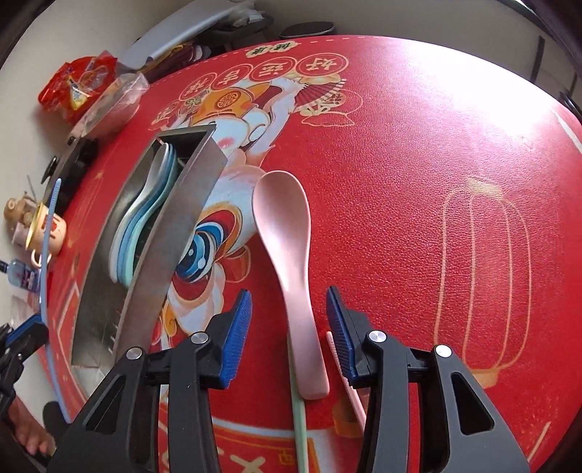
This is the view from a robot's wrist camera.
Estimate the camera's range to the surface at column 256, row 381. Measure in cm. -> ~12.2 cm.
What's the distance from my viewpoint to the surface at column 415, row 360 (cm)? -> ~6.5 cm.
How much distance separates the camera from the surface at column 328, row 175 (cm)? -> ~16.5 cm.
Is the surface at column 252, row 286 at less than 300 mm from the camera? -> Yes.
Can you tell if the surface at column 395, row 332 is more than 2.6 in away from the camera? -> Yes.
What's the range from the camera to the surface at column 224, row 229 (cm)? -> ~17.0 cm.
